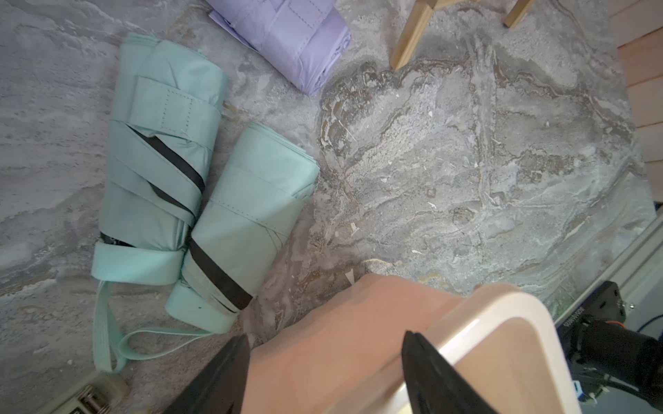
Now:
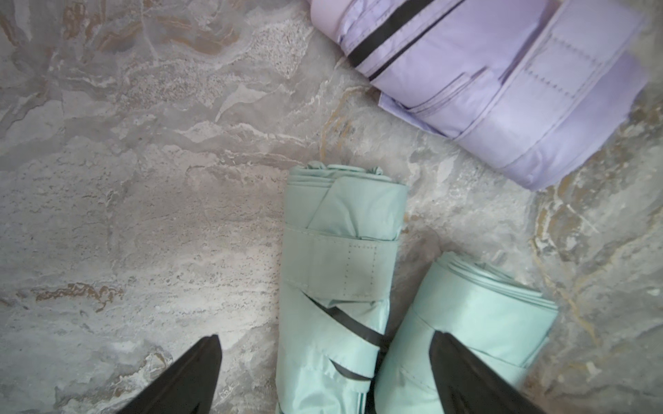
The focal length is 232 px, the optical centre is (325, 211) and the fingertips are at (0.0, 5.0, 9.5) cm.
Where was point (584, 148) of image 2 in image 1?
[320, 61]
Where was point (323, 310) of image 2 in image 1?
[143, 138]
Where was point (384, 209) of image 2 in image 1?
[202, 78]
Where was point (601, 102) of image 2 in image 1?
[325, 35]
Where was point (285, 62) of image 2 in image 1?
out of view
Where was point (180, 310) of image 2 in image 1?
out of view
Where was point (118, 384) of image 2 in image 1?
out of view
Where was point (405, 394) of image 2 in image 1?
[213, 214]
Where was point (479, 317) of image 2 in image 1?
[266, 157]
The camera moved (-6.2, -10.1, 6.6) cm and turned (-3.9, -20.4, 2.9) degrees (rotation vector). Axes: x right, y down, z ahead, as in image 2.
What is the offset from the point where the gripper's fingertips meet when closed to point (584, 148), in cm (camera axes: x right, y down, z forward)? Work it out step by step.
Same point in image 1: (320, 61)
Lens distortion: small
Corrected for the turn = (320, 61) rotated by (3.9, 20.4, -2.9) degrees = (398, 27)
Disparity in x = 398 - 584 = -186 px
Pixels from centre = 398 - 325 = 73 px
Depth = (focal length * move right - pixels from centre * move ahead) / disparity = (232 * (-6.2) - 73 * 6.6) / (-186) = (-1438.4 - 481.8) / (-186) = -1920.2 / (-186) = 10.3 cm
Right of the camera = (x - centre x) * depth / focal length = (584 - 325) * 10.3 / 232 = 11.5 cm
Down from the camera = (y - centre y) * depth / focal length = (148 - 211) * 10.3 / 232 = -2.8 cm
From the fingertips = (right, down, depth) - fingertips = (11.5, -2.8, 10.3) - (0.0, 5.0, 9.5) = (11.5, -7.8, 0.8) cm
Between the fingers? no
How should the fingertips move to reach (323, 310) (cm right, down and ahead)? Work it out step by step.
Same point in image 1: (143, 138)
Lens distortion: small
Corrected for the turn = (143, 138) rotated by (3.9, 20.4, -2.9) degrees = (246, 141)
Disparity in y = 141 - 310 = -169 px
Pixels from centre = 141 - 211 = -70 px
Depth = (focal length * move down - pixels from centre * move ahead) / disparity = (232 * (-10.1) - (-70) * 6.6) / (-169) = (-2343.2 - (-462)) / (-169) = -1881.2 / (-169) = 11.1 cm
Right of the camera: about -0.1 cm
Down from the camera: about 4.4 cm
From the fingertips = (right, down, depth) - fingertips = (-0.1, 4.4, 11.1) - (0.0, 5.0, 9.5) = (-0.1, -0.6, 1.6) cm
Between the fingers? no
